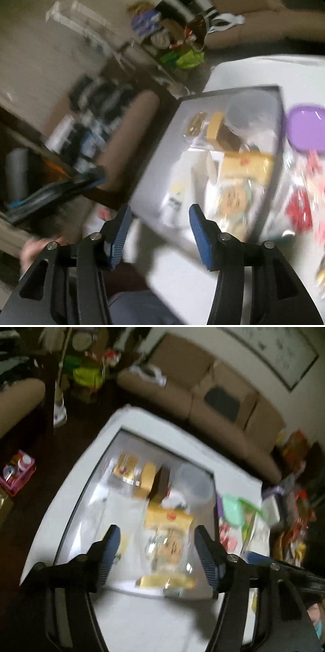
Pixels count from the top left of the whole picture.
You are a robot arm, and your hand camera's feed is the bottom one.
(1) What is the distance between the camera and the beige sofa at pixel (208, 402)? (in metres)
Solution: 1.263 m
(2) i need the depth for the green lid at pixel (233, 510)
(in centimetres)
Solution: 57.1 cm
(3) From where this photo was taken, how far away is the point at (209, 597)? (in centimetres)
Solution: 23.4 cm
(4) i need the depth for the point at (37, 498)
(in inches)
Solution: 22.7 in
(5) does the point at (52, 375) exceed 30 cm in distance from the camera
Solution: yes
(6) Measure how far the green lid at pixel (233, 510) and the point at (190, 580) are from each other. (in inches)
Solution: 14.6 in
